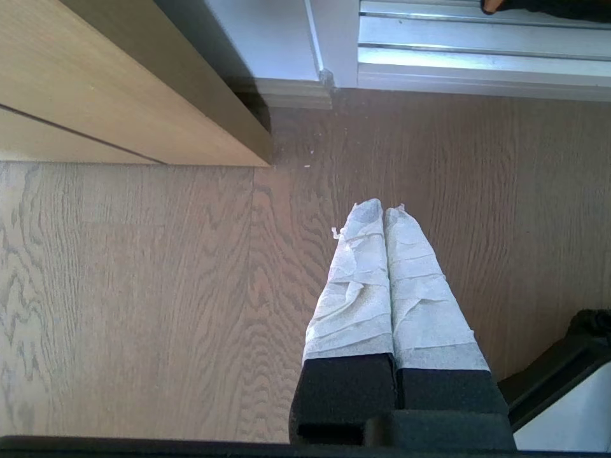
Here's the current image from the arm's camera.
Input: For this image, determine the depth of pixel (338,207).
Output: Approx. 62.2 cm.
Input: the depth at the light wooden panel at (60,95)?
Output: Approx. 31.8 cm.
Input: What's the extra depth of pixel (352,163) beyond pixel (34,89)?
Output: Approx. 31.6 cm.
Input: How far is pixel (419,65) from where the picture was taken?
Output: Approx. 54.7 cm.
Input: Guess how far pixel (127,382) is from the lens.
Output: Approx. 65.5 cm.
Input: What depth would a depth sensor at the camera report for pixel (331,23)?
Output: Approx. 42.4 cm.
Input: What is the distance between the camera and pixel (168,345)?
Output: Approx. 64.8 cm.
